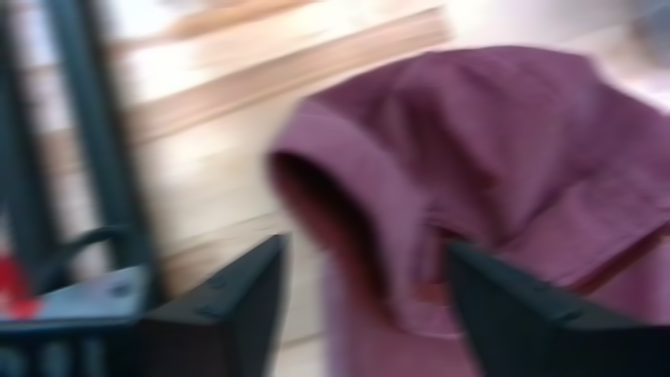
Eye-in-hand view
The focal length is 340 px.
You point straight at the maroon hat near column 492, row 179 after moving 6 centimetres to the right and 1 centimetre up.
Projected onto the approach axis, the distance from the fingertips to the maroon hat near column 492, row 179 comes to 5 centimetres.
